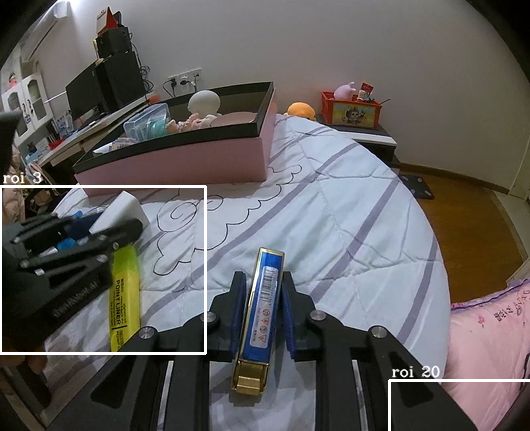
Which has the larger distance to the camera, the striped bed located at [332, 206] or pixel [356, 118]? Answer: I think pixel [356, 118].
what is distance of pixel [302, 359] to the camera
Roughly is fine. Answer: 63 mm.
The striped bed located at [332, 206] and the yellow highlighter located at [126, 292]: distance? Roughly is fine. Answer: Somewhere around 164 mm.
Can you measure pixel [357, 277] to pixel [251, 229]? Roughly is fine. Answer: 80 mm or so.
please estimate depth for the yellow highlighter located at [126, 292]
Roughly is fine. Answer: Maybe 111 mm.
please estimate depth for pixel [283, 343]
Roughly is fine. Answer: I'd estimate 94 mm.
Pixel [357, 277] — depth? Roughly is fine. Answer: 112 mm or so.
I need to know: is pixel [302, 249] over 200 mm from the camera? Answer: no
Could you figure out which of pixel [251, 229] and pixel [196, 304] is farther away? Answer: Pixel [251, 229], it's more distant.
